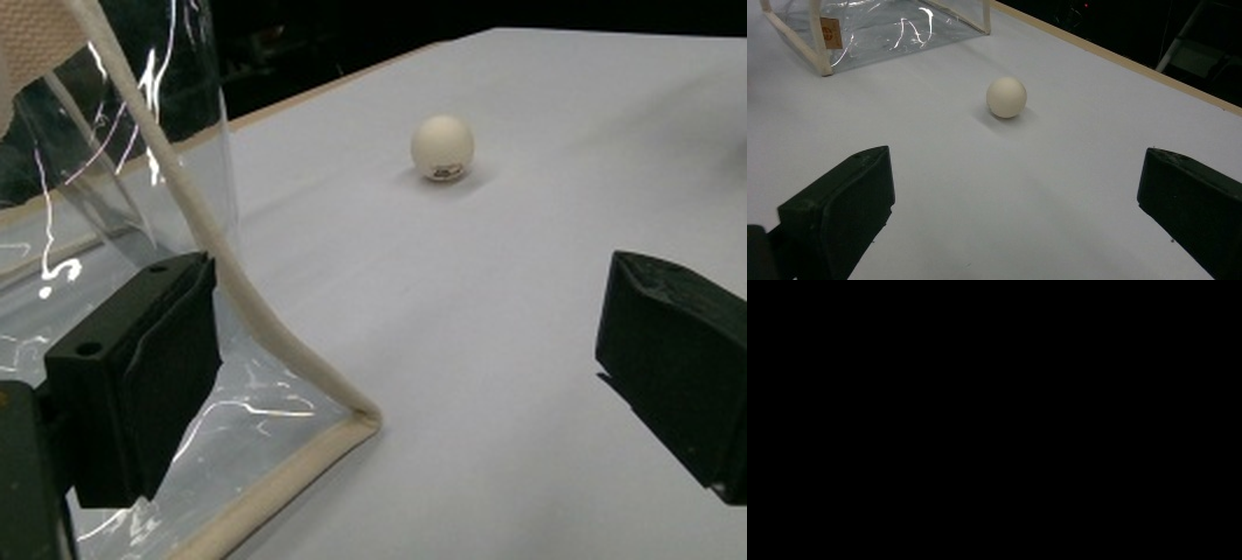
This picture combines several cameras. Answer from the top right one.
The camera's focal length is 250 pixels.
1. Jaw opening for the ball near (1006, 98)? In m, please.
0.038 meters or so.
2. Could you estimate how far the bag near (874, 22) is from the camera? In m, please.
0.390 meters.
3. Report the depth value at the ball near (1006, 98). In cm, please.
23.5 centimeters, roughly.
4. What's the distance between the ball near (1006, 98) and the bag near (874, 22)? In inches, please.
Around 11.3 inches, point to point.
